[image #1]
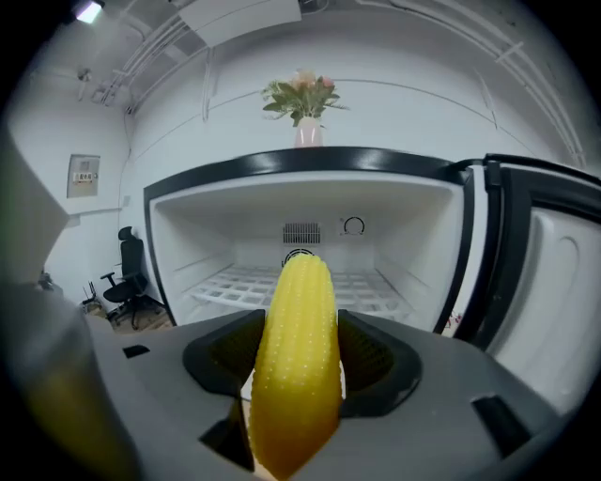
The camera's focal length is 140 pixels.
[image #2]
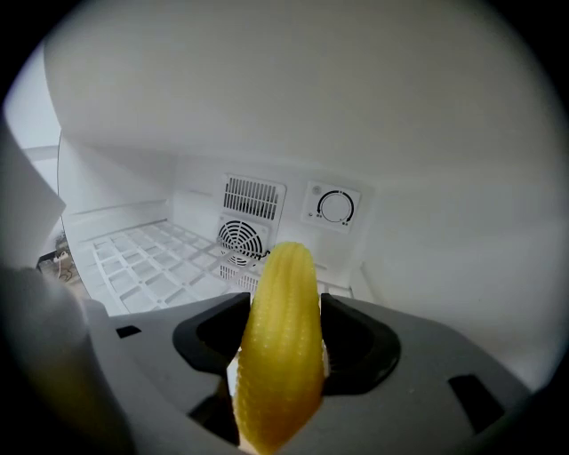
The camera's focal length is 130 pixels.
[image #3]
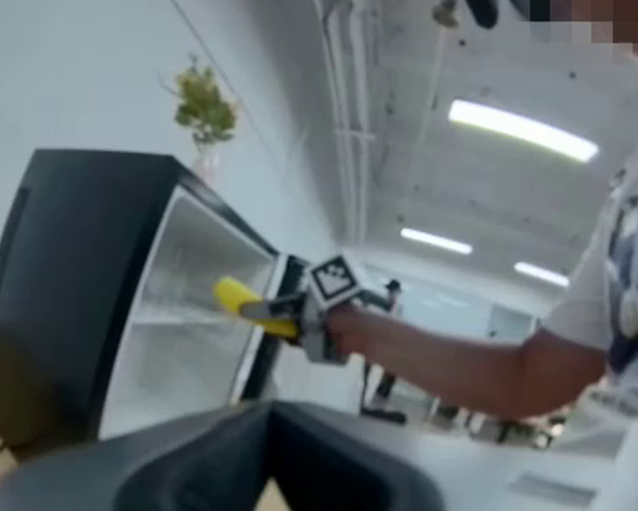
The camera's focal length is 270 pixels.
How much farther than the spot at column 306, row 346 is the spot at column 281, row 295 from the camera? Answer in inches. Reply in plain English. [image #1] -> Something like 1.1 inches.
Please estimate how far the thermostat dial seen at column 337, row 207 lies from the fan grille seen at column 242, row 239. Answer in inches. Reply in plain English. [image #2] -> 5.8 inches
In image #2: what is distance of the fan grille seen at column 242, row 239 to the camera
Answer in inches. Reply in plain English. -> About 8.1 inches.
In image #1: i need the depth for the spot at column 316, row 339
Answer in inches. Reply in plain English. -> Looks like 3.0 inches.
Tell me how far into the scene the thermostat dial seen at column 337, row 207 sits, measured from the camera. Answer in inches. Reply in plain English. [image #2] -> 6.6 inches from the camera.
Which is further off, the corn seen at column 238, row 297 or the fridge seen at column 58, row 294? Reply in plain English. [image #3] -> The corn lies farther out.
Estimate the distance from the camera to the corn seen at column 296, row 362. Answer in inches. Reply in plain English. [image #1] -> 2.5 inches or so.
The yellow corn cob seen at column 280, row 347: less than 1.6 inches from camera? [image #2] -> No
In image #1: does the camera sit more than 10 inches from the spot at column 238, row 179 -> No
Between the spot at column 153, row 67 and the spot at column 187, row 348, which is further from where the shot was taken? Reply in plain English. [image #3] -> The more distant is the spot at column 153, row 67.
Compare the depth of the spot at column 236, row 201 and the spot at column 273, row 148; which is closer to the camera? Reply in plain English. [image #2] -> The spot at column 273, row 148 is closest.
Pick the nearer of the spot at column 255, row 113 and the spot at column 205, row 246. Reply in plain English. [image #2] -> Closer: the spot at column 255, row 113
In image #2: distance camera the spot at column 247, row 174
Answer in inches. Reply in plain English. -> Estimated at 7.3 inches.
